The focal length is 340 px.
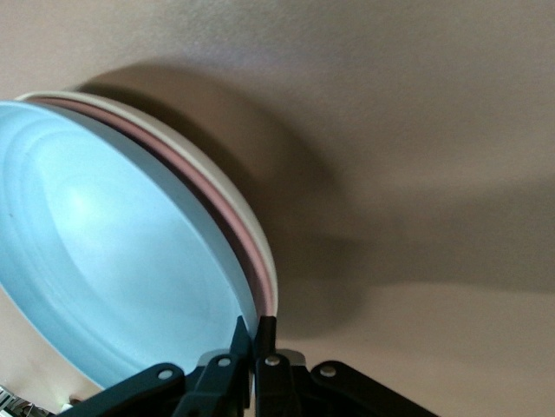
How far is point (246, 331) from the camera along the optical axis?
0.142 m

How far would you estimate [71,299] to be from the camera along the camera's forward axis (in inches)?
8.01

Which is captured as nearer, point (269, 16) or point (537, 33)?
point (537, 33)

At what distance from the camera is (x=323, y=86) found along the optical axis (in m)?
0.132

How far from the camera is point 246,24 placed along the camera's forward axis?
0.130 meters

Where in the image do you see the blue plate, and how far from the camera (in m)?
[112, 261], 0.184 m

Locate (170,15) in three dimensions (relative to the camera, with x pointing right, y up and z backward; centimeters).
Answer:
(-4.6, 8.2, -14.0)

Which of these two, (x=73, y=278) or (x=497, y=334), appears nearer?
(x=497, y=334)

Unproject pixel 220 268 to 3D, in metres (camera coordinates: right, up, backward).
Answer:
(-0.021, -0.021, -0.119)

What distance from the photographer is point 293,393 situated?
0.306 feet

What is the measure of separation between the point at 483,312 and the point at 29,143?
0.748 feet

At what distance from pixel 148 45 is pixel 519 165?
6.34 inches

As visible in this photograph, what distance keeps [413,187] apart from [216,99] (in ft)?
0.314

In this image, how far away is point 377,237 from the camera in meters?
0.163

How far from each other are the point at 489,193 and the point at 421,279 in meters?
0.057

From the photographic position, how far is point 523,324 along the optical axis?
0.527 ft

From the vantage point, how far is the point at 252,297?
14.5 centimetres

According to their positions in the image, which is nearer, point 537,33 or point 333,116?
point 537,33
